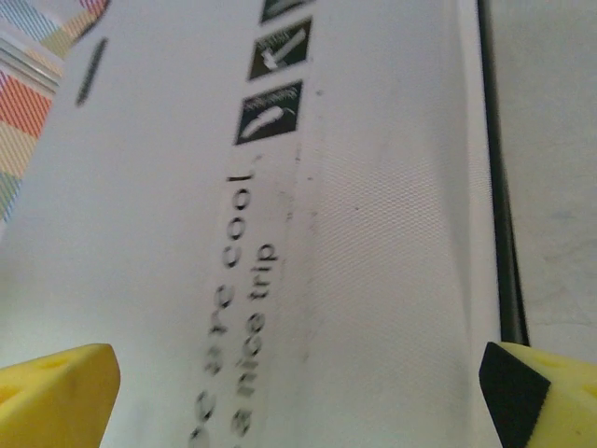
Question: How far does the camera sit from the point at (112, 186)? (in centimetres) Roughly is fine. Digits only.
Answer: 18

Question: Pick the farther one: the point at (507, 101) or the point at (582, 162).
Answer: point at (507, 101)

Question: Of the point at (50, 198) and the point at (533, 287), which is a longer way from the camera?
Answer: point at (533, 287)

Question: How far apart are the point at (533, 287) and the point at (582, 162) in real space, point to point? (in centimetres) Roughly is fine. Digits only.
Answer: 10

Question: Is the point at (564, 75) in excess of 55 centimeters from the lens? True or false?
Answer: False.

